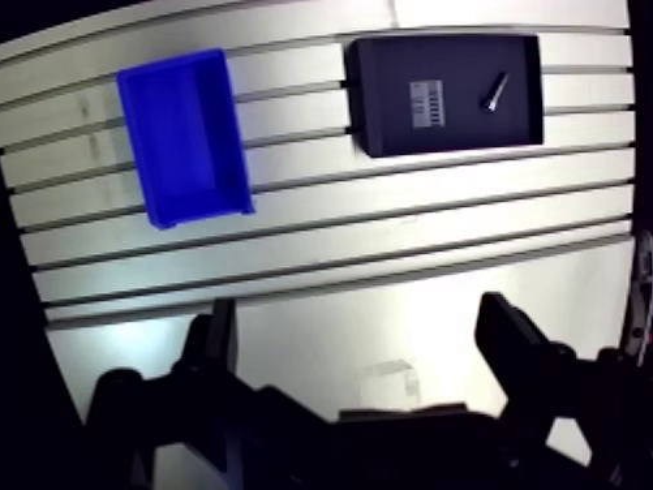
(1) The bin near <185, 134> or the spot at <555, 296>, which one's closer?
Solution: bin near <185, 134>
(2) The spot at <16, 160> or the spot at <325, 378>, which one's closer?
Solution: spot at <16, 160>
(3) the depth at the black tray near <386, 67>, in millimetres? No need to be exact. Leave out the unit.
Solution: 503
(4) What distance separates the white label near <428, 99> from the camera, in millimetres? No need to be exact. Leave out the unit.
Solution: 520
